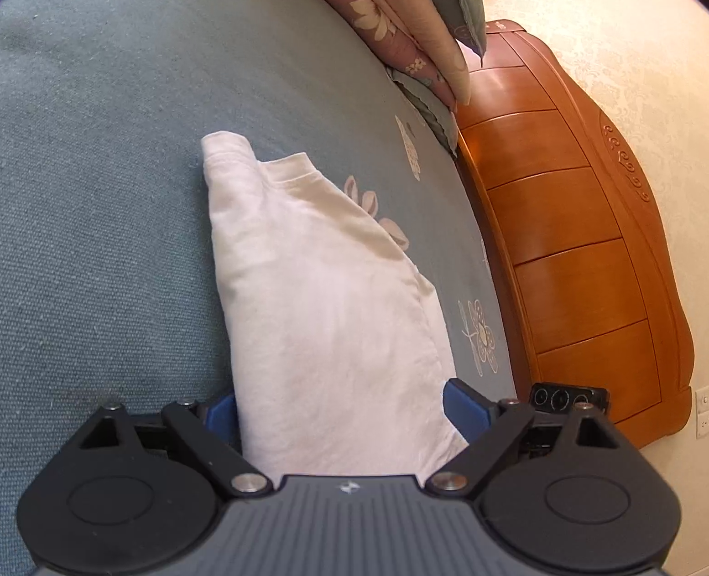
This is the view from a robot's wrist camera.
> Along the viewing direction, how far away is the wooden headboard at <572, 223>?
roughly 85.8 cm
> Between the teal flowered bedspread at <102, 223> and the white shirt at <325, 291>, which is nearer the lens?
the teal flowered bedspread
> For this image, is the surface at <339, 167> less than 20 cm away from the camera?
no
> I need to know which of the surface at <471, 246> and the surface at <155, 59> is farther from the camera.
the surface at <471, 246>
> I'm trying to figure out if the surface at <380, 36> or the surface at <226, 38> is closer to the camera. Which?
the surface at <226, 38>
> For this image, determine the depth of the surface at <584, 137>.
roughly 90.2 cm
